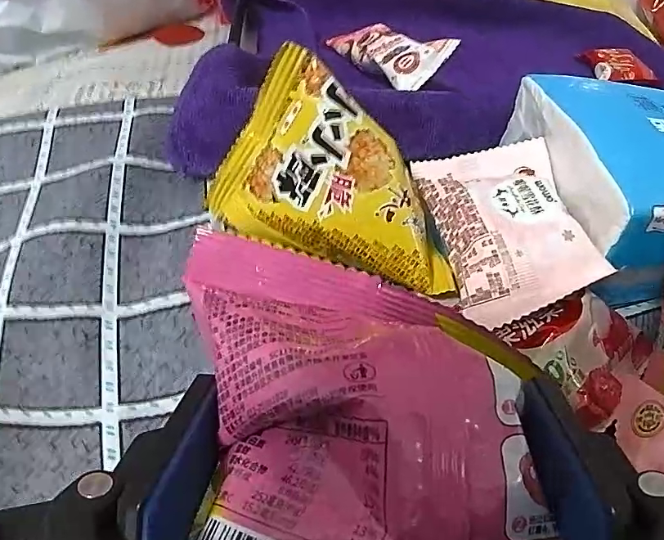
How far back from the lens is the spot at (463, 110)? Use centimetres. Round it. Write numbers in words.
Twenty centimetres

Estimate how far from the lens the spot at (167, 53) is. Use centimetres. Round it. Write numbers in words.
Thirty-one centimetres

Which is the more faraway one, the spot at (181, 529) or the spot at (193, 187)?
The spot at (193, 187)

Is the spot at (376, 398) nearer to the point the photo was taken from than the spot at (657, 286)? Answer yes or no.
Yes

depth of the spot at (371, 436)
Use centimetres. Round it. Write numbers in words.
Nine centimetres

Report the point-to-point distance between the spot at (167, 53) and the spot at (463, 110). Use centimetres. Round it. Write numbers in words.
Twenty-two centimetres

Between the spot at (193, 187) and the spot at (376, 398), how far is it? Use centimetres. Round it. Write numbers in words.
Fifteen centimetres

